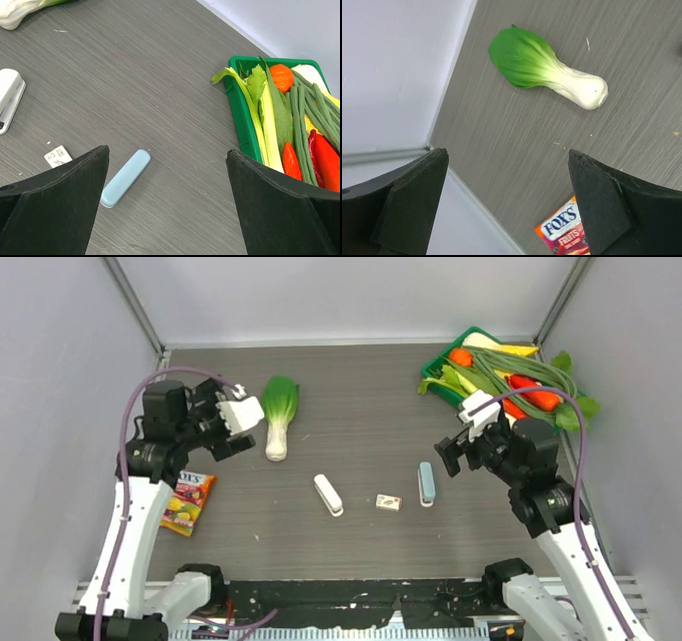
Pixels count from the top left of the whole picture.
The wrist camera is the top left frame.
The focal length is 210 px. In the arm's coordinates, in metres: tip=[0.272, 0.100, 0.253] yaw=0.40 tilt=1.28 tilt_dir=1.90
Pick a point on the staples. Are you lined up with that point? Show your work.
Staples: pixel (58, 156)
Where the gripper would land if lowered straight down: (135, 187)
Offset right in the picture ≈ -0.130 m
Offset up in the picture ≈ 0.041 m
Picture right, in the arm's axes = (cos(yaw), sin(yaw)) = (cos(0.40), sin(0.40)) = (0.921, 0.389)
Picture up, in the arm's axes = (-sin(yaw), cos(yaw)) = (-0.389, 0.921)
Move = offset right × picture right + offset up × picture up = -0.130 × (0.921, 0.389) + 0.041 × (-0.389, 0.921) = (-0.136, -0.013) m
New position = tip + move = (0.272, 0.100) + (-0.136, -0.013) = (0.136, 0.087) m
Distance to move = √((-0.136)² + (-0.013)²) = 0.137 m
Lined up (within 0.02 m)? 0.137 ≥ 0.02, so no
